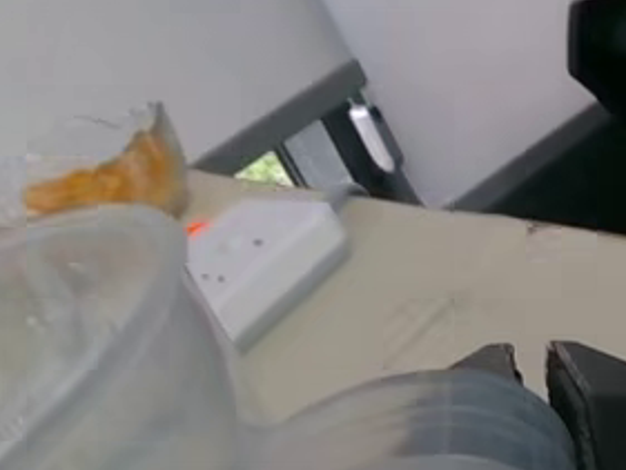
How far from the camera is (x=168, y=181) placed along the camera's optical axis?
0.58 m

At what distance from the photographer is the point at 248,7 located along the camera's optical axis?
0.89 meters

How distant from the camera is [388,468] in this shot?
6.9cm

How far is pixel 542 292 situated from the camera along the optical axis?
303 mm

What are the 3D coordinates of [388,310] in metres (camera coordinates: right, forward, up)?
(0.030, 0.347, -0.030)

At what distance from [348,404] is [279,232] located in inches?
12.94

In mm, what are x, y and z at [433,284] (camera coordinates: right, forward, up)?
(48, 349, -20)

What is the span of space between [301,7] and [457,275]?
60.9 centimetres

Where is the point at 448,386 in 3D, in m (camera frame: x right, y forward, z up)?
(0.012, 0.077, -0.013)

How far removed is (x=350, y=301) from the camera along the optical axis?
37.1 cm

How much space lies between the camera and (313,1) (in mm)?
905

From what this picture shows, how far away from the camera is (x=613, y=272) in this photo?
291 millimetres

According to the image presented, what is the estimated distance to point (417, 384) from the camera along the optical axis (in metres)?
0.08

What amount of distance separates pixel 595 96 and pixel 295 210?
46.9 cm

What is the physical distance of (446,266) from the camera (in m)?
0.36
